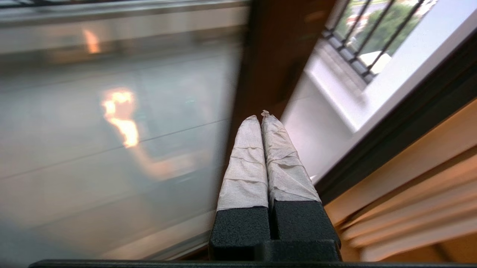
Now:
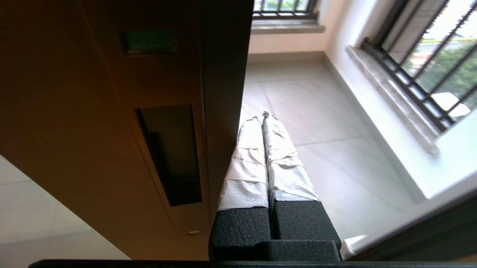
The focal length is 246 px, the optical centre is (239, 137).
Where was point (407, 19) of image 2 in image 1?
out of view
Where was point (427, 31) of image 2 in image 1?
out of view
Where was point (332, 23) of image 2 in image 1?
out of view
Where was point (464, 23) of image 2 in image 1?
out of view
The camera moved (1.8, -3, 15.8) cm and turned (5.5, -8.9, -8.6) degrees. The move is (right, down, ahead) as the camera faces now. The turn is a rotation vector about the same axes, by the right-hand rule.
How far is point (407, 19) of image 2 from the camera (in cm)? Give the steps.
In image 1: out of view, so can't triangulate
Depth by eye: about 175.8 cm
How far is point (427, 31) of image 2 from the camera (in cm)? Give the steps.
In image 1: out of view, so can't triangulate
Depth by eye: about 162.4 cm
